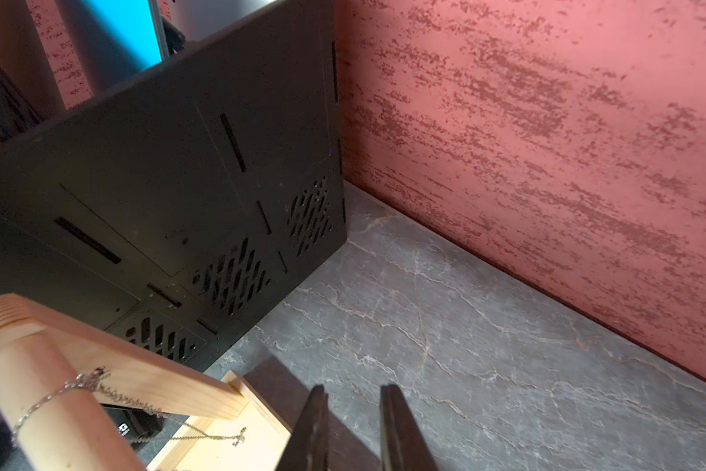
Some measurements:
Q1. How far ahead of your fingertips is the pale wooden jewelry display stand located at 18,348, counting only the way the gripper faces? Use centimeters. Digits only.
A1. 1.0

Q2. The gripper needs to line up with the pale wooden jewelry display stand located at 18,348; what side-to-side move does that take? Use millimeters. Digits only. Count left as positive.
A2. +106

